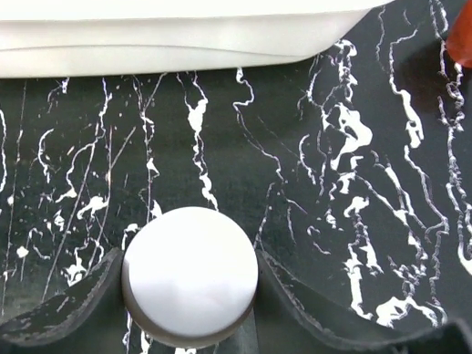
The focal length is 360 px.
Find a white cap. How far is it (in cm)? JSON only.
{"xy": [189, 268], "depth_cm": 12.2}
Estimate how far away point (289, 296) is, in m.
0.096
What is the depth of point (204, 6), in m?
0.189
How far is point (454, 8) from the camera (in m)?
0.329
